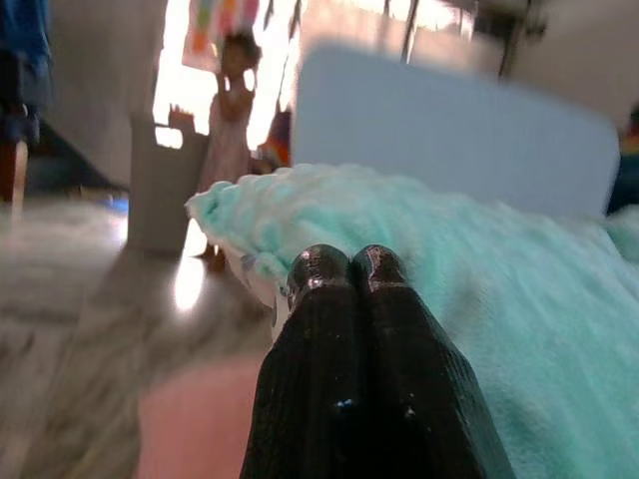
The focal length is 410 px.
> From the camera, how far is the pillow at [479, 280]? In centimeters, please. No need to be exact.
12 centimeters
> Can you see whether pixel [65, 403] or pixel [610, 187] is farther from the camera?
Pixel [65, 403]
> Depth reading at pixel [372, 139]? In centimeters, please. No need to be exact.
40 centimeters
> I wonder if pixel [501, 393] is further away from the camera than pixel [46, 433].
No
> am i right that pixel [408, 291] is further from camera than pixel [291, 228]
No
